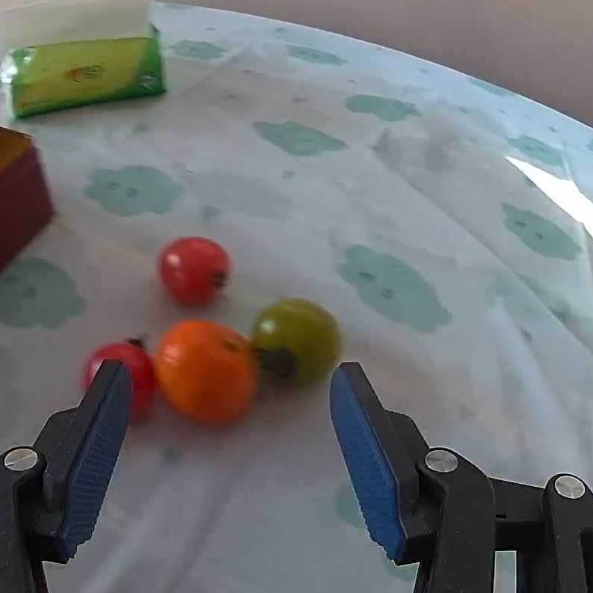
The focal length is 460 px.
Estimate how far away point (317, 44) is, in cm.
47.9
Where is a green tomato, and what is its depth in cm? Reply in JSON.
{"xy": [296, 341], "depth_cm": 17.1}
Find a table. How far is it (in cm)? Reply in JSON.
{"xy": [452, 223], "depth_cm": 26.5}
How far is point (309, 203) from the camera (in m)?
0.274
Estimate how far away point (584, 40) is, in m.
0.483
